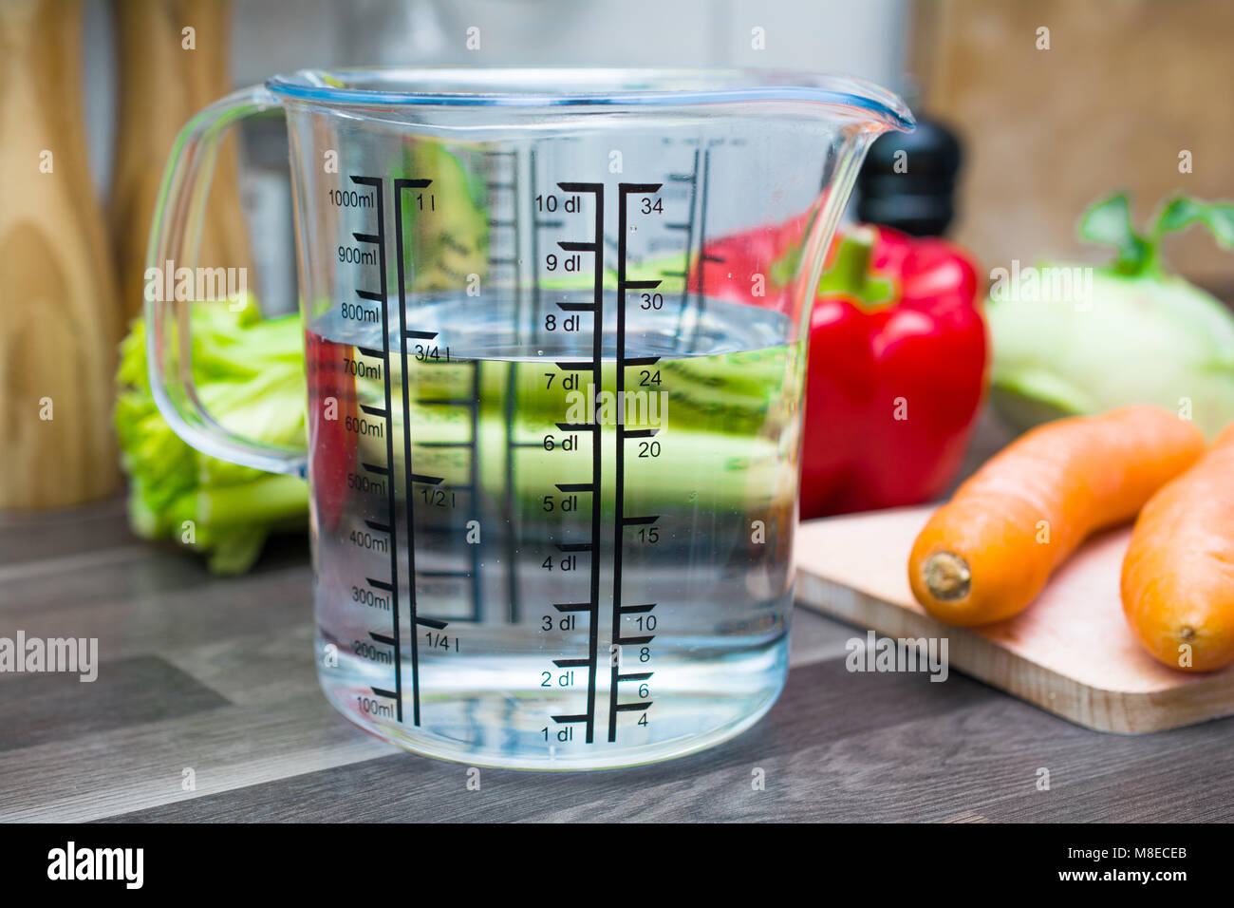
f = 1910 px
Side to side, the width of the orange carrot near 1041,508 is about 2.9 cm.
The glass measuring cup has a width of 12.7 cm.
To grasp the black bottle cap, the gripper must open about 3.9 cm.
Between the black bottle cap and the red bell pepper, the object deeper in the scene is the black bottle cap.
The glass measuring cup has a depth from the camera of 36.6 cm.
